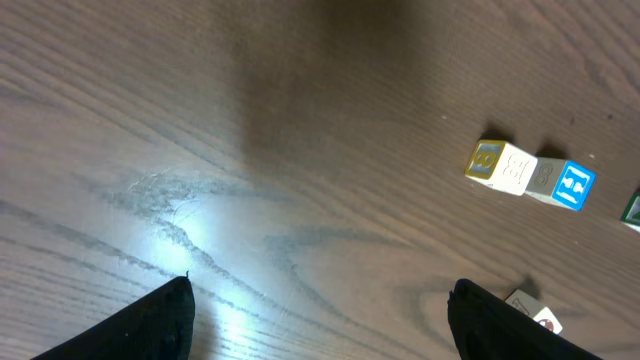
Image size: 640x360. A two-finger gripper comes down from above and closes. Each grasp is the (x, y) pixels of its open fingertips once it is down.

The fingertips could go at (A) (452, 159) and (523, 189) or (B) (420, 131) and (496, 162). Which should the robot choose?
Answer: A

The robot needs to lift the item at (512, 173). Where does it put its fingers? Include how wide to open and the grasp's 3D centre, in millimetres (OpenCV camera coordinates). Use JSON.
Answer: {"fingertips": [[481, 130], [489, 203]], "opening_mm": 57, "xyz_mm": [124, -10, 245]}

